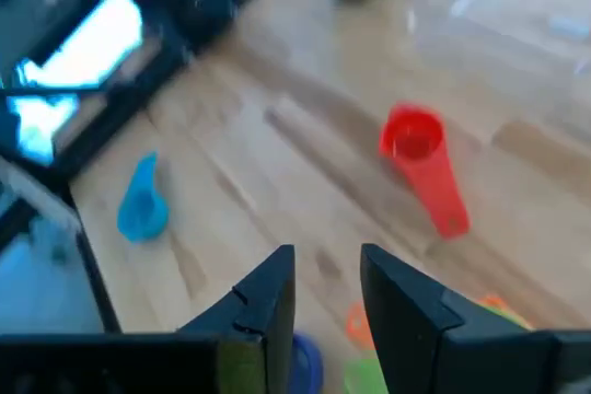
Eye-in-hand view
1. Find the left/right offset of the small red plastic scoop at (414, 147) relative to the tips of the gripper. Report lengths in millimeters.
I'd say 109 millimeters right.
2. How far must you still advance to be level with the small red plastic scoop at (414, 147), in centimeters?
I'd say 26.4 centimeters.
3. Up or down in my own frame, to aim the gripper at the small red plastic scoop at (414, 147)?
Shift down.
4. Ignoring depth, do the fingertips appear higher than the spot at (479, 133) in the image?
No.
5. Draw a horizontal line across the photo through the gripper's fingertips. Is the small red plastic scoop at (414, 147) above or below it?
In the photo, the small red plastic scoop at (414, 147) is above the gripper's fingertips.
